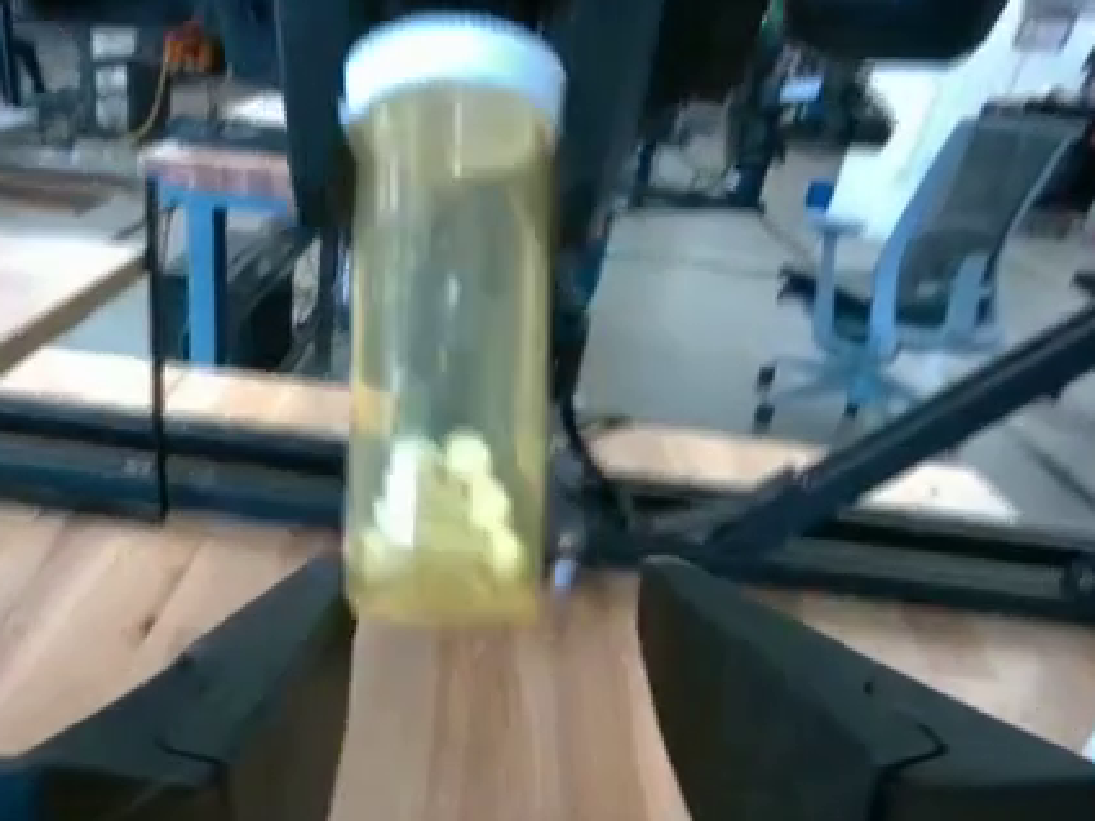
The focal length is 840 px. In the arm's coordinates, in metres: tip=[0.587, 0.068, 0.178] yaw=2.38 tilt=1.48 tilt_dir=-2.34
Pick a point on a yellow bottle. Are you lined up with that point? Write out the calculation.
Yellow bottle: at (445, 344)
Spot straight below the gripper: (514, 597)
Gap right in the image ≈ -0.012 m
Gap up in the image ≈ 0.000 m
Image right, in the arm's axes = (cos(yaw), sin(yaw)) = (cos(2.38), sin(2.38)) = (-0.724, 0.690)
Image up, in the arm's axes = (-sin(yaw), cos(yaw)) = (-0.690, -0.724)
Move = gap right · image right + gap up · image up = -0.012 · (-0.724, 0.690) + 0.000 · (-0.690, -0.724) = (0.009, -0.008) m
Goal = tip + move = (0.587, 0.068) + (0.009, -0.008) = (0.596, 0.060) m
Distance to move = √(0.009² + (-0.008)²) = 0.012 m
Lined up (within 0.02 m)? 0.012 < 0.02, so yes
